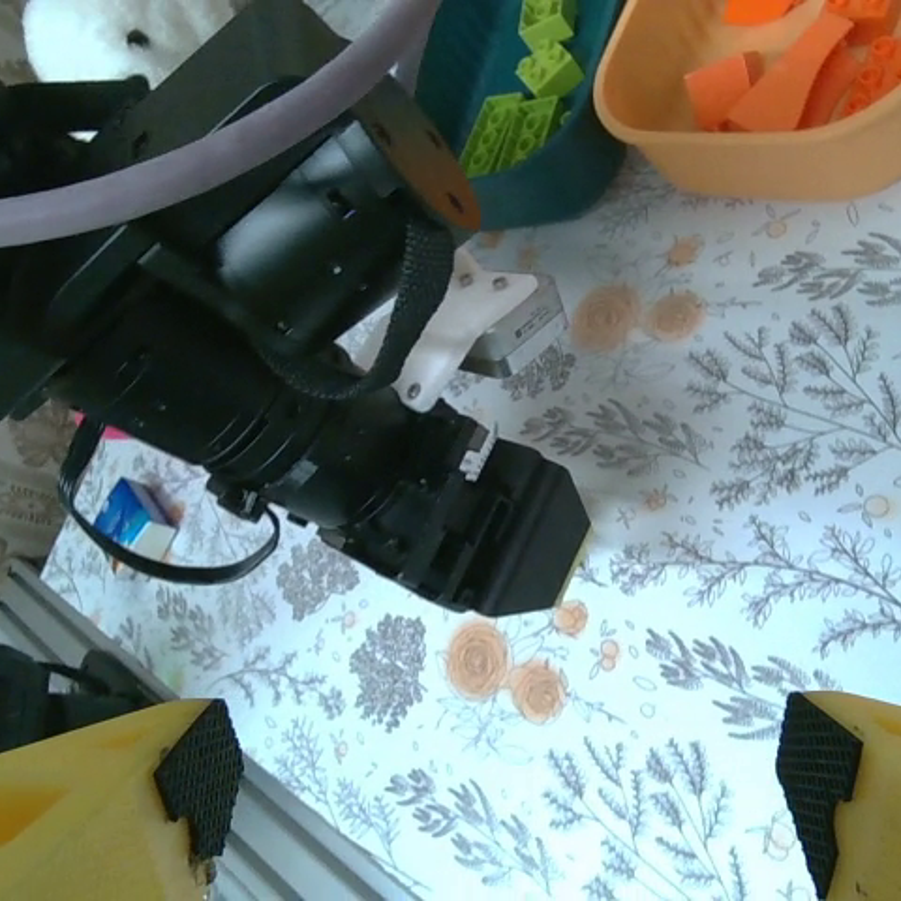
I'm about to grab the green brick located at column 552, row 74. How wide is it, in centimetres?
3.2

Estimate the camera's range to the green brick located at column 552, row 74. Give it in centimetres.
46.1

